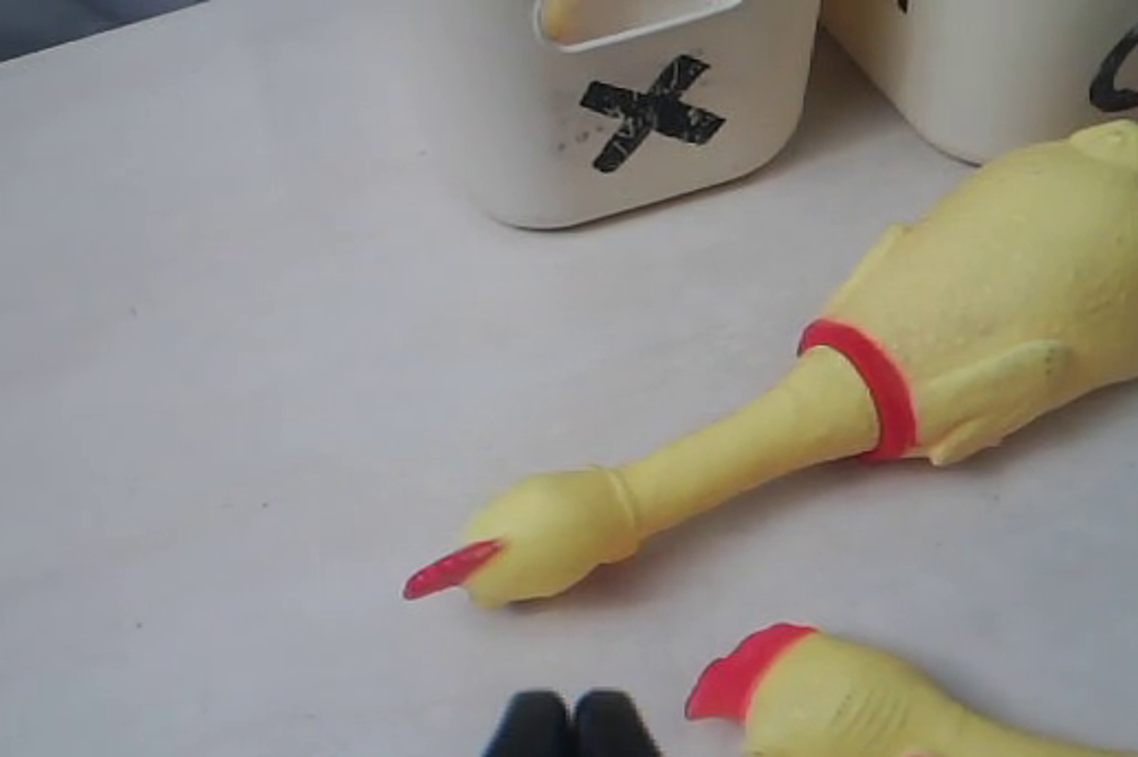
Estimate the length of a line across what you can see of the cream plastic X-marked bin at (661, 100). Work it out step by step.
Actual size ≈ 15.6 cm
Opposite edges: (423, 114), (800, 114)
Apparent size = 800 - 423 = 377 px
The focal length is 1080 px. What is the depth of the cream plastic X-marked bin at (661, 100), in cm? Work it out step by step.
Depth = focal length × actual size / apparent size = 1080 × 15.6 / 377 = 44.7 cm
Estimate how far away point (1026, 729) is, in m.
0.332
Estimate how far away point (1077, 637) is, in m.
0.346
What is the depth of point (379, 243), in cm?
47.4
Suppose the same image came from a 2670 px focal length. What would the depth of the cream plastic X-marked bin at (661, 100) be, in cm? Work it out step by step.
Depth = focal length × actual size / apparent size = 2670 × 15.6 / 377 = 110.5 cm
